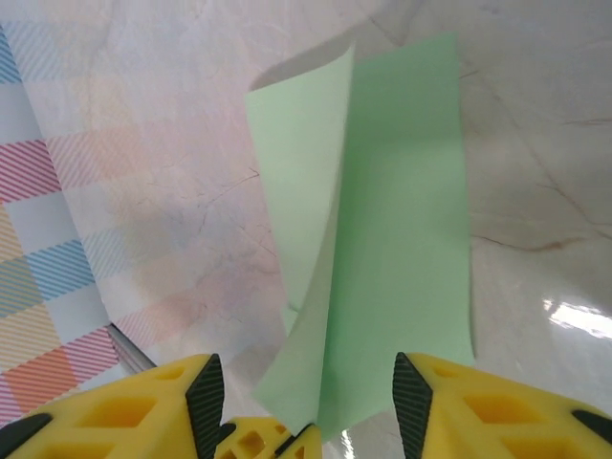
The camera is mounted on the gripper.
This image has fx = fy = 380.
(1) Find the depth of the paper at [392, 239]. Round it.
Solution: I'd say 0.14 m.
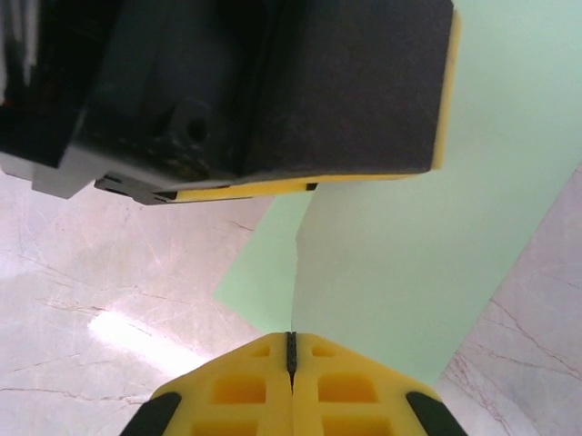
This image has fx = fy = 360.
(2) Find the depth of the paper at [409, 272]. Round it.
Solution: I'd say 0.15 m.
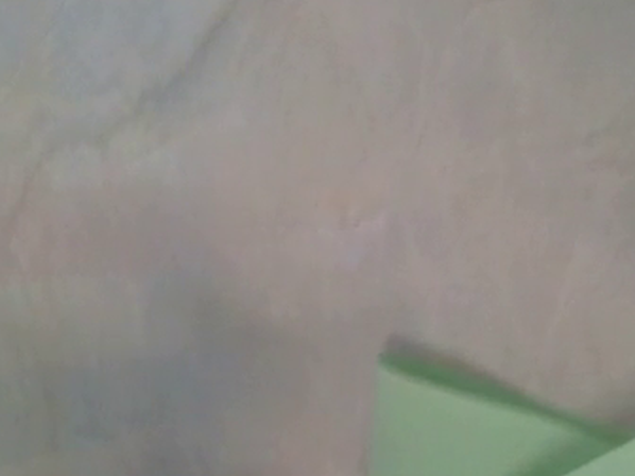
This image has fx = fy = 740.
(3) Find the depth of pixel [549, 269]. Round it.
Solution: I'd say 0.14 m.
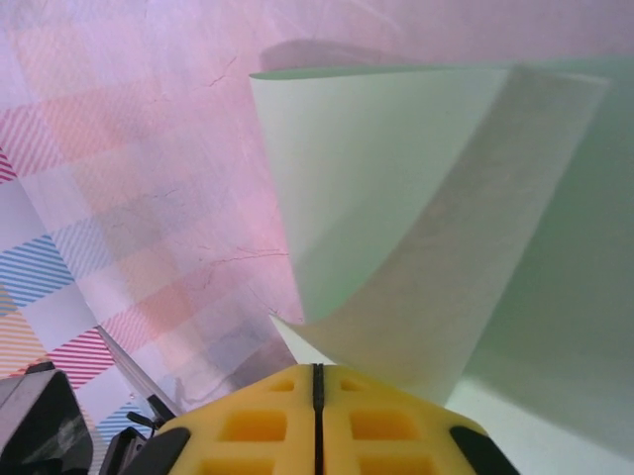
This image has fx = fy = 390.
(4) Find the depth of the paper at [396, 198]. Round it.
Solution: I'd say 0.08 m.
